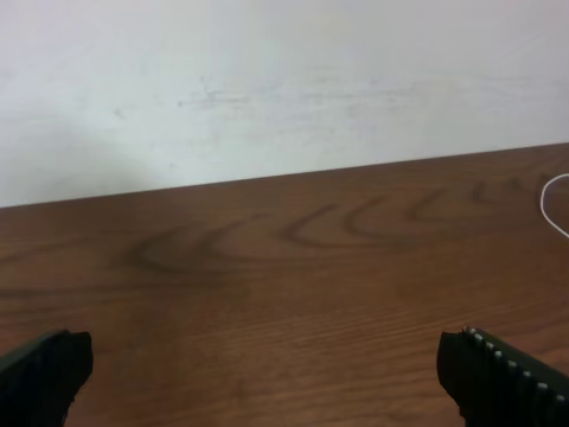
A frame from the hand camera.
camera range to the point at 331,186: 0.59 metres
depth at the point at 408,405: 0.42 metres
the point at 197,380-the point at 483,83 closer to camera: the point at 197,380
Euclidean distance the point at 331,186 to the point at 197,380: 0.33 metres
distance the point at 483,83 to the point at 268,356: 0.48 metres
